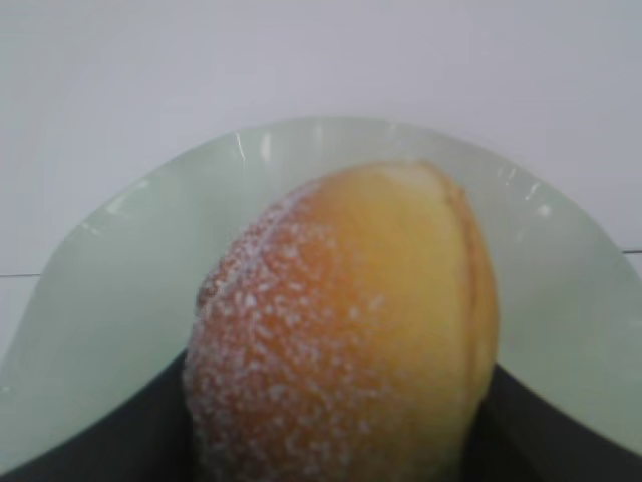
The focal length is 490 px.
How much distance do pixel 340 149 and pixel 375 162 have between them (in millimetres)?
17

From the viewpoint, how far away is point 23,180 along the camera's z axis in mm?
250

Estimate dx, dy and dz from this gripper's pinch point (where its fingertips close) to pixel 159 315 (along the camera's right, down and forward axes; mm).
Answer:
(-65, 4, 72)

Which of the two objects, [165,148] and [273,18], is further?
[273,18]

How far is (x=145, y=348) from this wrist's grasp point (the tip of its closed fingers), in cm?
9.8

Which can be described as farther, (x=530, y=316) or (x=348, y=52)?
(x=348, y=52)

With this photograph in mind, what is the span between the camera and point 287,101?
11.17 inches

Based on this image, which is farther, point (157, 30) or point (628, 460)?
point (157, 30)

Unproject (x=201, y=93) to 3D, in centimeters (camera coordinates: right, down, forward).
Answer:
(-6.9, -7.5, 28.5)

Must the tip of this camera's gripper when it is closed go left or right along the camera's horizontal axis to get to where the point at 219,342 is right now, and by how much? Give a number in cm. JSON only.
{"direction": "left", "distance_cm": 2.0}

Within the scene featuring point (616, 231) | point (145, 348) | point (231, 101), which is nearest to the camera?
point (145, 348)

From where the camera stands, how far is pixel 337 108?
0.282m

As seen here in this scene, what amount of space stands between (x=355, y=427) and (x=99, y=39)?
0.304 meters

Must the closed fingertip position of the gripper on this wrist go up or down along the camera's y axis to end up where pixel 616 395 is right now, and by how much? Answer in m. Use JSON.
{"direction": "down", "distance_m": 0.028}

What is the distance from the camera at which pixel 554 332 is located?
189 millimetres

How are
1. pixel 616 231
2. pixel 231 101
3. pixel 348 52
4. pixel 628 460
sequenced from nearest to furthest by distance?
pixel 628 460, pixel 616 231, pixel 231 101, pixel 348 52

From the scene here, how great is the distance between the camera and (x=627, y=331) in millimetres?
172

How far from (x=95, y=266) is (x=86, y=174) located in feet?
0.300

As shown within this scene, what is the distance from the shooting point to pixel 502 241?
7.88 inches

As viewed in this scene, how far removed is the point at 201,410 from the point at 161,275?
4.68 inches

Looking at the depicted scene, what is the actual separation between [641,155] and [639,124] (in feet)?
0.077

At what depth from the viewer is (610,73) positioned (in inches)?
11.96

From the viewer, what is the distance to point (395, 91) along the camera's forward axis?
0.952 ft

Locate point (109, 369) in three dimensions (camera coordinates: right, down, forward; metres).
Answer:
(-0.075, 0.051, 0.177)

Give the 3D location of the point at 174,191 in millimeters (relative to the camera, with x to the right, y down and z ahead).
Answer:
(-59, -13, 196)

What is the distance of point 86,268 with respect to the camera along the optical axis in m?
0.178

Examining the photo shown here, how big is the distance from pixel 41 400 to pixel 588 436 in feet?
0.502
